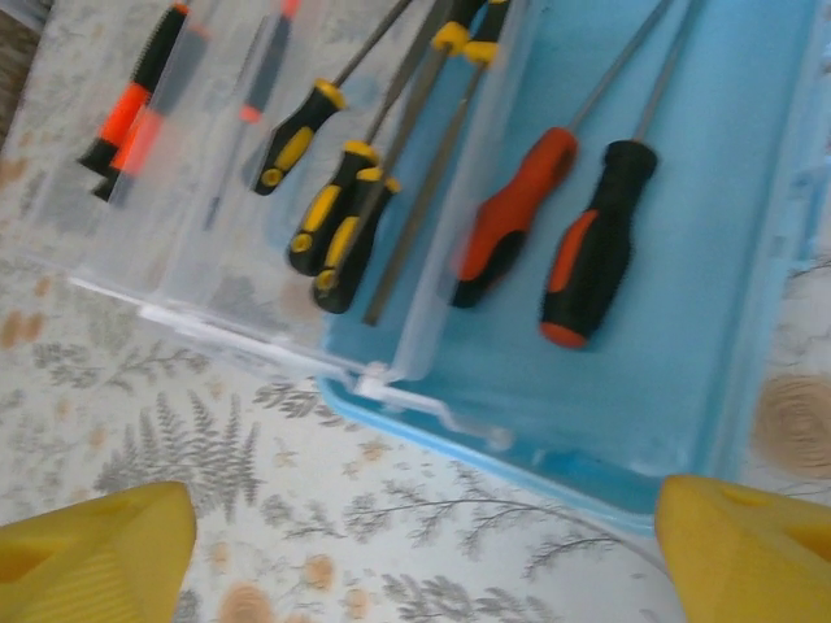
Operator: Is the claw hovering to the right of the red screwdriver at x=513, y=214? (yes/no)
Robot: No
Operator: Does the blue tray at x=675, y=338 have to shift right or left so it's in the horizontal middle of the photo?
Robot: left
Operator: With respect to the picture, does the red screwdriver at x=513, y=214 head down or up to reach the blue tray at x=675, y=338?
Robot: down
